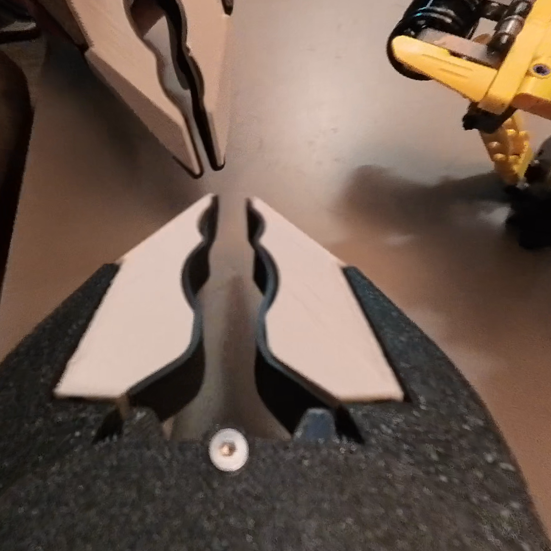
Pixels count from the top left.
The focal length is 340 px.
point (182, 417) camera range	154 millimetres
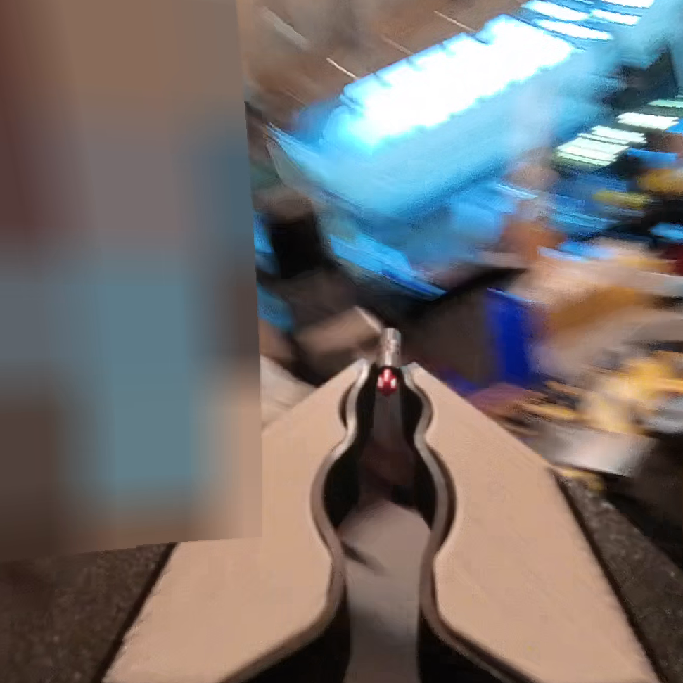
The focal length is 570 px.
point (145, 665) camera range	63 millimetres
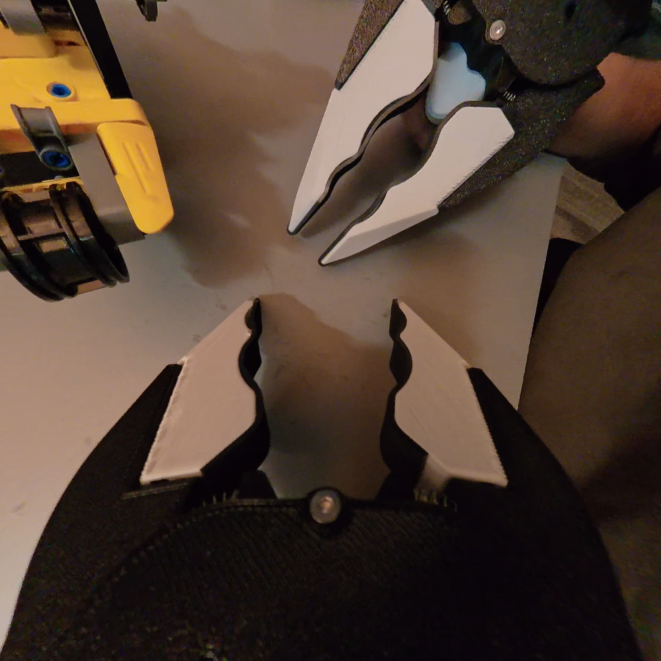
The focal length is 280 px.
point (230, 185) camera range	169 millimetres
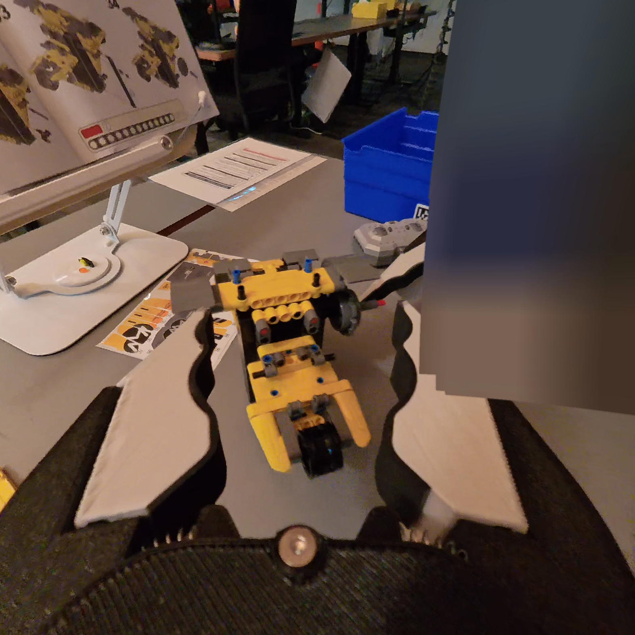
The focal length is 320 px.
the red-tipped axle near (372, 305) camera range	255 millimetres
